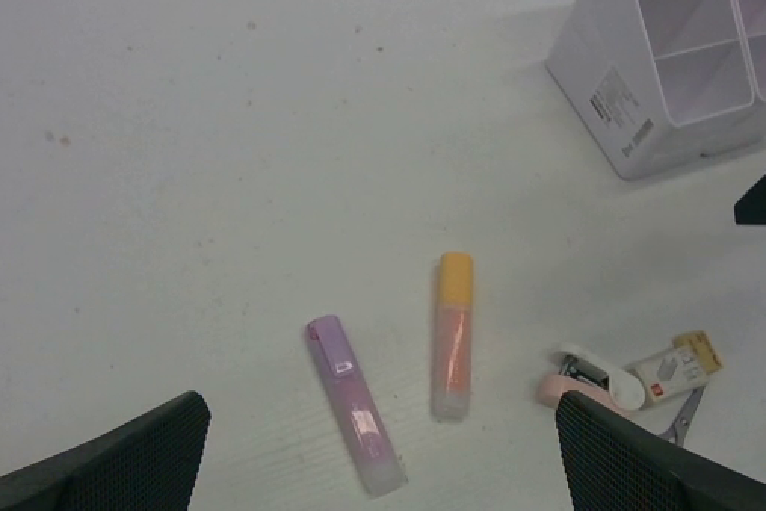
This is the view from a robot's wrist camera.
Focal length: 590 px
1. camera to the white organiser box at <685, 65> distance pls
458 millimeters.
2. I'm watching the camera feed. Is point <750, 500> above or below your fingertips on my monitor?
Below.
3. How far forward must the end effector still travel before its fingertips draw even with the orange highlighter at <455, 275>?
223 millimeters.
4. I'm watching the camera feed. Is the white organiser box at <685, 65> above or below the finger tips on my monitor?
Above.
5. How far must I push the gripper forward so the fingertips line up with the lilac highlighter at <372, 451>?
107 millimeters.
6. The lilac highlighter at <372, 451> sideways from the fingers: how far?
12 millimeters to the left.
